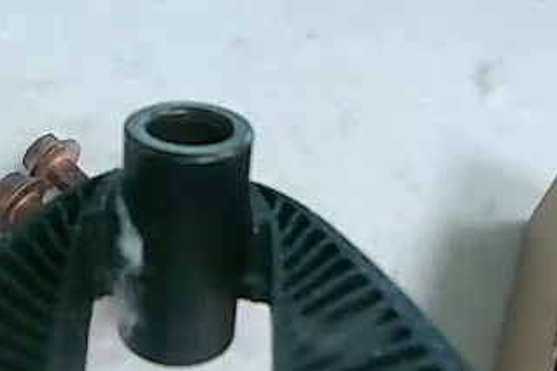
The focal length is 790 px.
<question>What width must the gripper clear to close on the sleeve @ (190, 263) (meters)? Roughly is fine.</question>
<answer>Something like 0.02 meters.</answer>
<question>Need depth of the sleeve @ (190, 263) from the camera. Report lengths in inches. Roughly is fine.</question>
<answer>The camera is 5 inches from the sleeve @ (190, 263).</answer>
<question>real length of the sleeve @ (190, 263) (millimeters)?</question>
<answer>I'd say 43 millimeters.</answer>
